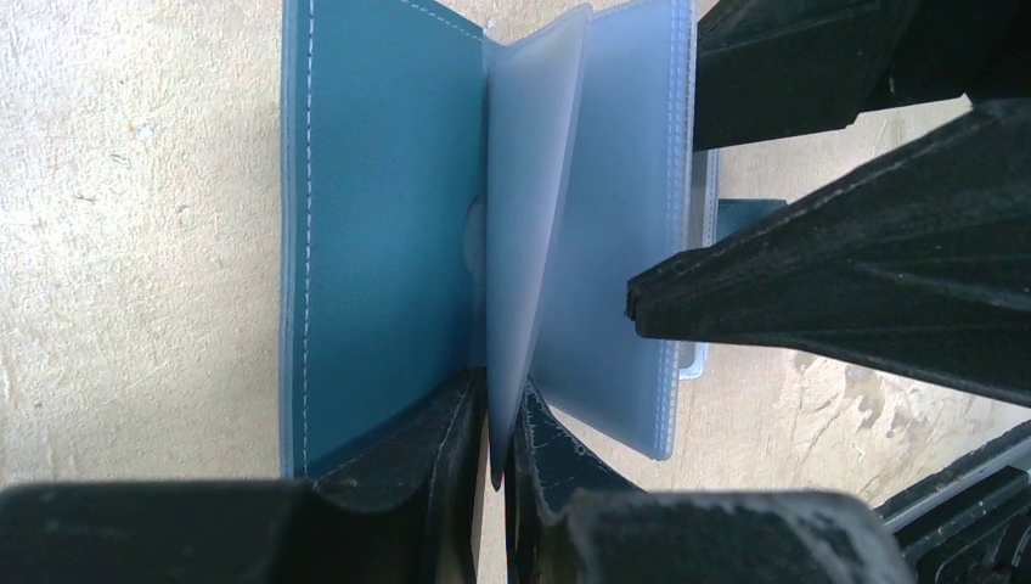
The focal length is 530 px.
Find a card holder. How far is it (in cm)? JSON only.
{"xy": [441, 121], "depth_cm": 11.8}
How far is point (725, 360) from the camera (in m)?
0.215
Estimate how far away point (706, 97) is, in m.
0.113
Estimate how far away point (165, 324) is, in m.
0.126
